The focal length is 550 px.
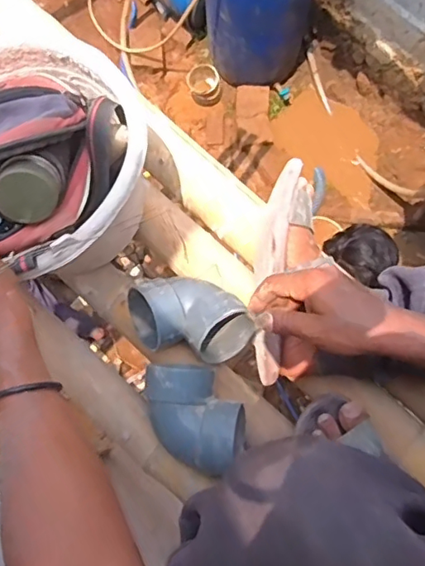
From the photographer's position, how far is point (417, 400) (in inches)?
25.38

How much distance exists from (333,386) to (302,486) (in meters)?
0.415

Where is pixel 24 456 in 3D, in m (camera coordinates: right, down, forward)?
(-0.129, 0.118, 0.377)

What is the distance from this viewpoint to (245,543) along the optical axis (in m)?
0.242

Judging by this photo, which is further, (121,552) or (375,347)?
(375,347)

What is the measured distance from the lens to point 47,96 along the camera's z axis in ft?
1.646

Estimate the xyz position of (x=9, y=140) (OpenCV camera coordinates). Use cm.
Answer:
(-17.5, -12.3, 46.4)

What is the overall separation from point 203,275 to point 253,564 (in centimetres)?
48.6

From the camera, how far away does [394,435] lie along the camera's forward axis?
2.106 feet

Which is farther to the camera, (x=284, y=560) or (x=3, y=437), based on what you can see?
(x=3, y=437)

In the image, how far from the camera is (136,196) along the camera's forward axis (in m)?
0.728

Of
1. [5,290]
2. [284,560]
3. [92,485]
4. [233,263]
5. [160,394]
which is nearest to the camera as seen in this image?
[284,560]

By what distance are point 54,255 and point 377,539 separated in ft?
1.283

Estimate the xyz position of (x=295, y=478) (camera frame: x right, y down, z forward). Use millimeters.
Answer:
(38, 90, 258)

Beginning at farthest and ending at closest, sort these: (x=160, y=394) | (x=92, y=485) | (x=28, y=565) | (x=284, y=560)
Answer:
(x=160, y=394) → (x=92, y=485) → (x=28, y=565) → (x=284, y=560)

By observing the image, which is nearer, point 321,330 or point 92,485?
point 92,485

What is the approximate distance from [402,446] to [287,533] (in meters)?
0.450

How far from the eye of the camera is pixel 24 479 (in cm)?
36.7

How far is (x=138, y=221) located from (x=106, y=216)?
0.201 m

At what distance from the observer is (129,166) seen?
0.531 m

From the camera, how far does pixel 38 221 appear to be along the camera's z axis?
498mm

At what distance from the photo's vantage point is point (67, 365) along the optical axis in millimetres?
671

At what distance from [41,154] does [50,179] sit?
0.030 m
